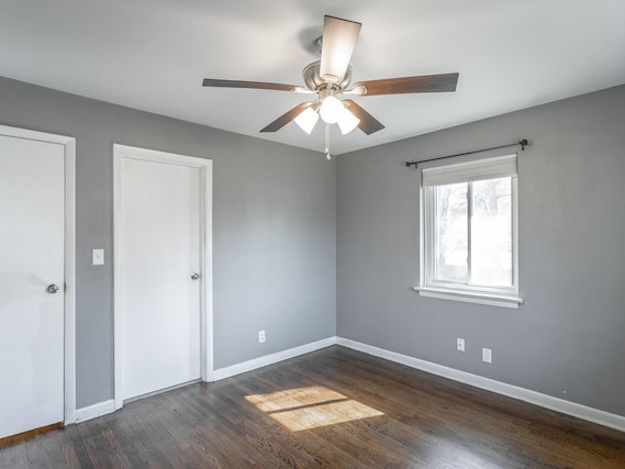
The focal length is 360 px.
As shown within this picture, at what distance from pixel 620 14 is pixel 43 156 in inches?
135

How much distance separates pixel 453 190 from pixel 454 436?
2.11 m

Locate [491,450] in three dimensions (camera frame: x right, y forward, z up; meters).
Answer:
(1.11, 2.26, -1.34)

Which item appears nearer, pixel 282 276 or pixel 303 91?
pixel 303 91

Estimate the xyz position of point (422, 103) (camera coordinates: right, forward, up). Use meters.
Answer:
(0.85, 2.82, 1.02)

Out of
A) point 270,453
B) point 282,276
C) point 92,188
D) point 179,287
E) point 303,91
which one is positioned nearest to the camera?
point 303,91

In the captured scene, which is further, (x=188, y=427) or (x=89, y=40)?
(x=188, y=427)

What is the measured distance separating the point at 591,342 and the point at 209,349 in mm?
3048

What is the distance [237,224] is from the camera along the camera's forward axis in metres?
3.55

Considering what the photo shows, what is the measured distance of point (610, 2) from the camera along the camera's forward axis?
1651 mm

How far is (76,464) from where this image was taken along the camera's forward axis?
210cm

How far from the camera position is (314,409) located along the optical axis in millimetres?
2795

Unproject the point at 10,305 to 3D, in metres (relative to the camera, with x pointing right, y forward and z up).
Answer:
(-1.97, 2.32, -0.47)

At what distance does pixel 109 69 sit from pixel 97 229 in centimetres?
114

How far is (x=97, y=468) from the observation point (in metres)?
2.06

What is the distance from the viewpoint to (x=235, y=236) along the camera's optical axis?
11.6ft

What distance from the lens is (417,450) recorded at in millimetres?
2260

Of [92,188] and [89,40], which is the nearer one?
[89,40]

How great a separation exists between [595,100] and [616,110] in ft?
0.50

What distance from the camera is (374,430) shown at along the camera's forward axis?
2496mm

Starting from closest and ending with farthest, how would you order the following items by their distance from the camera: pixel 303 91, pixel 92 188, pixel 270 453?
pixel 303 91 < pixel 270 453 < pixel 92 188

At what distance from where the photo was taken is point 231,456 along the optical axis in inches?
86.6

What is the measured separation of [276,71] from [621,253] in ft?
8.64
